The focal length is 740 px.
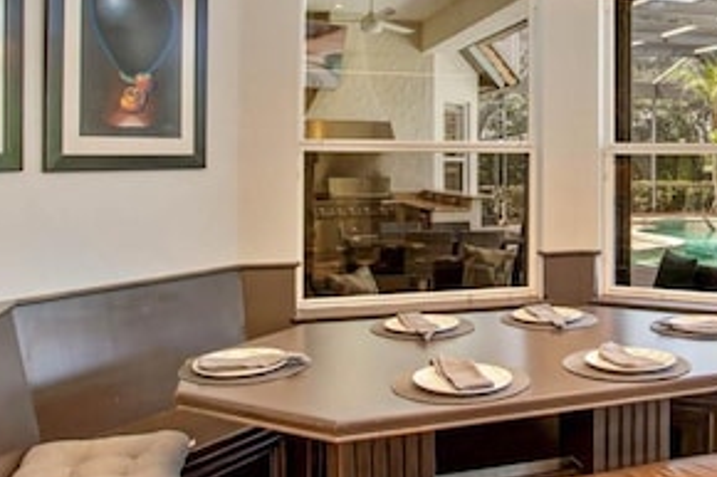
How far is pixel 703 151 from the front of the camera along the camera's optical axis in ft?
11.1

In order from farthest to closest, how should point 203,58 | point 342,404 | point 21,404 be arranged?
point 203,58
point 21,404
point 342,404

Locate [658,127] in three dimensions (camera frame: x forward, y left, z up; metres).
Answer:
(3.52, -1.52, 0.56)

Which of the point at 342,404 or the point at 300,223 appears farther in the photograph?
the point at 300,223

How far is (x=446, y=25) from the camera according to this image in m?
3.66

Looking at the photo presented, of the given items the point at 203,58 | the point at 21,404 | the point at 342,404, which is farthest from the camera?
the point at 203,58

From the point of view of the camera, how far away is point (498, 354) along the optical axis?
240 centimetres

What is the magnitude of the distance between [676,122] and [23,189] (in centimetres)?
280

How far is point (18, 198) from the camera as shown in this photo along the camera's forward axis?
2.79 m

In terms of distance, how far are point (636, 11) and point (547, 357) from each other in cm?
209

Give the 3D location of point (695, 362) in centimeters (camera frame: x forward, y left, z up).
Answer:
(221, -105, -39)

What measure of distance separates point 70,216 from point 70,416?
2.25 ft

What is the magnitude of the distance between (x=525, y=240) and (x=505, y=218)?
0.15 metres

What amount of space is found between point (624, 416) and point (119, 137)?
2107mm

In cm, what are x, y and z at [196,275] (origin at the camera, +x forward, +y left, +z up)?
(331, 63, -14)

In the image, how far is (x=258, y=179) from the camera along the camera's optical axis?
3.49 metres

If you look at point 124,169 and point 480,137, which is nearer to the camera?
point 124,169

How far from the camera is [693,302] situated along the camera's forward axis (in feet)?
11.4

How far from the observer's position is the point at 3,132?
271cm

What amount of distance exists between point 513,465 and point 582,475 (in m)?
0.35

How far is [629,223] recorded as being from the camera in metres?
3.66

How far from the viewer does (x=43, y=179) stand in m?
2.85

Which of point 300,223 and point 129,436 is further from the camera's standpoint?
point 300,223
